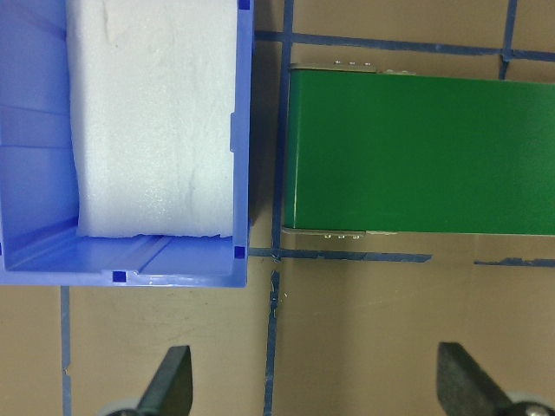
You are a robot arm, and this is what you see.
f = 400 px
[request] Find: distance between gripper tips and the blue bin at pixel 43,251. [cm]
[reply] It's 30.5 cm.
